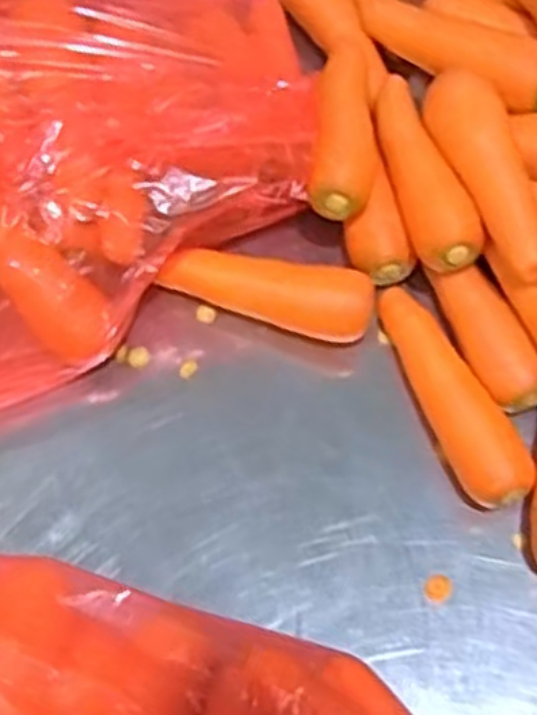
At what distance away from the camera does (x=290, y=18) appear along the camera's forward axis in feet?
2.684

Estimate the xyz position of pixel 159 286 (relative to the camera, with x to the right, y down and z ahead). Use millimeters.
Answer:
(-83, -54, 709)

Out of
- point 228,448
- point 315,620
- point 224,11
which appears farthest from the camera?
point 224,11

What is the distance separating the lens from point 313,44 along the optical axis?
2.674ft

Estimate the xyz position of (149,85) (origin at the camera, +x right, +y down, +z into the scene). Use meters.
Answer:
(-0.085, -0.194, 0.677)

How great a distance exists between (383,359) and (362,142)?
0.162 m

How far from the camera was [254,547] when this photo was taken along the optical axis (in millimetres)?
625

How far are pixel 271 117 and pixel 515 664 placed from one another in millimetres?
401

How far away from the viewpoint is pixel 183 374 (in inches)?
27.21

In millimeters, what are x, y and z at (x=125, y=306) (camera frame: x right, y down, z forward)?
(-104, -36, 677)

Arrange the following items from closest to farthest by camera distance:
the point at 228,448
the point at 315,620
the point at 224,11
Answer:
the point at 315,620, the point at 228,448, the point at 224,11

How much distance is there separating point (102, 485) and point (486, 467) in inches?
10.56

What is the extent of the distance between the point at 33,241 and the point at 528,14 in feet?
1.458

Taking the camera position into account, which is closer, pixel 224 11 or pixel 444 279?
pixel 444 279

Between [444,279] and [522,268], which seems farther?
[444,279]

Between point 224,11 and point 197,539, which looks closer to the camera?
point 197,539

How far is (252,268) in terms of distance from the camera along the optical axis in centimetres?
69.7

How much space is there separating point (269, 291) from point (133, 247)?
10.6cm

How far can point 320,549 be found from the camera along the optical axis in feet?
2.040

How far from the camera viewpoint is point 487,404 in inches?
24.32

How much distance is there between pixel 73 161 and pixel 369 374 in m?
0.257

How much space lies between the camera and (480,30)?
2.468ft

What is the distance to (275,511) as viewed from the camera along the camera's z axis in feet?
2.090
